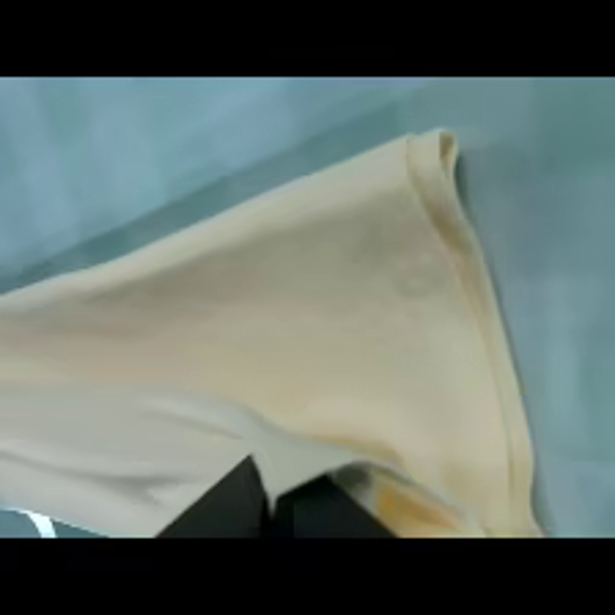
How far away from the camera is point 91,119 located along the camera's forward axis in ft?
0.995

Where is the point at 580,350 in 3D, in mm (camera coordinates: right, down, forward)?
(89, 2, 180)

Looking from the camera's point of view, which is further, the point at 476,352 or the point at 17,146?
the point at 17,146

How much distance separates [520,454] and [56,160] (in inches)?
10.56

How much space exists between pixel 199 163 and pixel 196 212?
2.1cm

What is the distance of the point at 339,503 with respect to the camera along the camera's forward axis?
0.490 ft

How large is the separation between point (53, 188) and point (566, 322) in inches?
10.68

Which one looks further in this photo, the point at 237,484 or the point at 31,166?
the point at 31,166

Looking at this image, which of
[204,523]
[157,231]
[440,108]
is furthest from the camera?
[157,231]

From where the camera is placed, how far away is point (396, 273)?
204 mm

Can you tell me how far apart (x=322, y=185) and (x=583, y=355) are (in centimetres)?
9.4

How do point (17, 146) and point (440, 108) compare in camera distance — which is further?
point (17, 146)

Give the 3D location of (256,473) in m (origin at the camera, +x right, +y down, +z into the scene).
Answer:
(-0.003, 0.036, 0.171)

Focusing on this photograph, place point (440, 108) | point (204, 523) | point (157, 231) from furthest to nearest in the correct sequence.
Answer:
point (157, 231) > point (440, 108) > point (204, 523)

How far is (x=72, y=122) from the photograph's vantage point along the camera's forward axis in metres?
0.314

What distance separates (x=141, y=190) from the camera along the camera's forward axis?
0.294m

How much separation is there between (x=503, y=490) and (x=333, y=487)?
0.243 ft

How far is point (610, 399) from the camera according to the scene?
0.583 ft

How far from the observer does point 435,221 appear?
19.0cm

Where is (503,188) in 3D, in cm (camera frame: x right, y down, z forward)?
(6.8, -4.4, 18.1)

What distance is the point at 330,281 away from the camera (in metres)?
0.215

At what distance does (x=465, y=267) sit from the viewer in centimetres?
19.3

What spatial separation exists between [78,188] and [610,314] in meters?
0.258
